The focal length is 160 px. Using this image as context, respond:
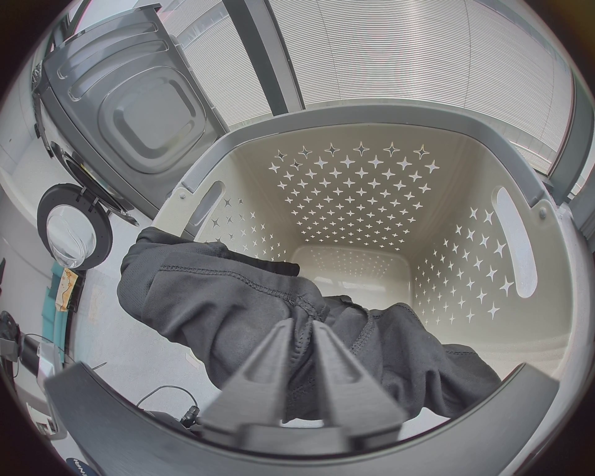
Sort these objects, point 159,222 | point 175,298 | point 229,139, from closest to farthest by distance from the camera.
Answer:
point 175,298 → point 159,222 → point 229,139

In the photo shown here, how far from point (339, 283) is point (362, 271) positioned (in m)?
0.07

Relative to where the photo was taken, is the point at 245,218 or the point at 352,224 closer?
the point at 245,218

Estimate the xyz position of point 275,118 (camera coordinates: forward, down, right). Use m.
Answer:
(0.186, -0.161, -0.030)

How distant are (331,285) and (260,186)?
30.0cm

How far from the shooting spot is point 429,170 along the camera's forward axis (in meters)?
0.17

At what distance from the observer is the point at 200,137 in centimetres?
38.9

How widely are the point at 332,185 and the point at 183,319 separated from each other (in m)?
0.26

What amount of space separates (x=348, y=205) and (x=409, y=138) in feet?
0.52

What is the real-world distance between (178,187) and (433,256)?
424 mm

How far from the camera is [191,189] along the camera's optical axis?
189 mm

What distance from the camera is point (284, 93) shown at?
1.460 ft

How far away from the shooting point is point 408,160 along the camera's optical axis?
177 millimetres

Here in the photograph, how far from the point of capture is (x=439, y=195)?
0.19m

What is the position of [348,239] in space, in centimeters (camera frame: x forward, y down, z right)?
(40.0, 0.4, 12.8)

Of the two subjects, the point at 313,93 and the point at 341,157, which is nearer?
the point at 341,157

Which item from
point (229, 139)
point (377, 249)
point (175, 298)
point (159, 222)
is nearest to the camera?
point (175, 298)

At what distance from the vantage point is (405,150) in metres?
0.17

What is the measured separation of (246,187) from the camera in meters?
0.27

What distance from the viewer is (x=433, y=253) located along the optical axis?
0.24 metres

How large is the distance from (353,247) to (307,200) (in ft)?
0.65

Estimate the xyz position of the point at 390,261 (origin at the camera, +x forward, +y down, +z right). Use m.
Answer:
(0.381, 0.060, 0.240)

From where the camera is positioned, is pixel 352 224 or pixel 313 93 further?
pixel 313 93
